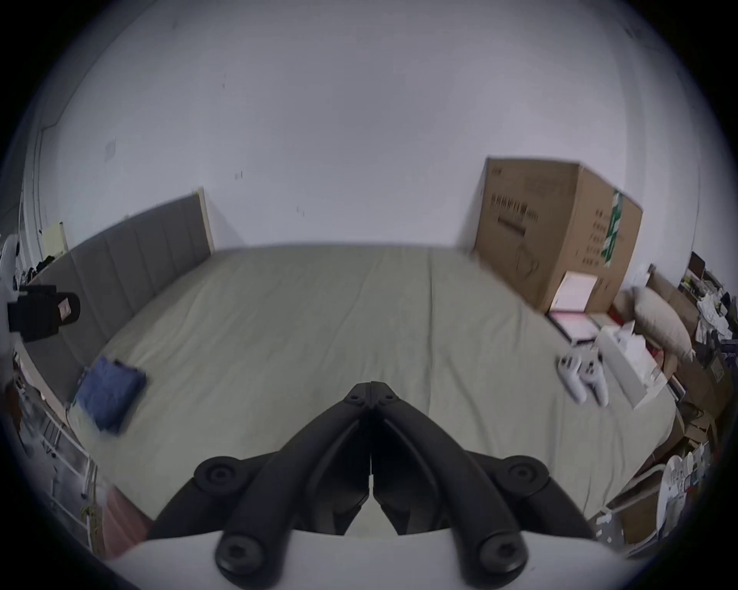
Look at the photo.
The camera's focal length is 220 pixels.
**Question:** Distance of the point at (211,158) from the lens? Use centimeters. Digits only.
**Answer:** 81.5

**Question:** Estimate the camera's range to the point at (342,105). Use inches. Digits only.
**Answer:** 29.1

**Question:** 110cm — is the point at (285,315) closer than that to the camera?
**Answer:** yes

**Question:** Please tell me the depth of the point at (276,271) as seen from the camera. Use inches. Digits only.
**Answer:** 30.9

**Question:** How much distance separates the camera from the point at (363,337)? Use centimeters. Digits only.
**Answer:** 49.4

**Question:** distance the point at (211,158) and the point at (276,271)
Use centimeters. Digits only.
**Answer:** 80.8

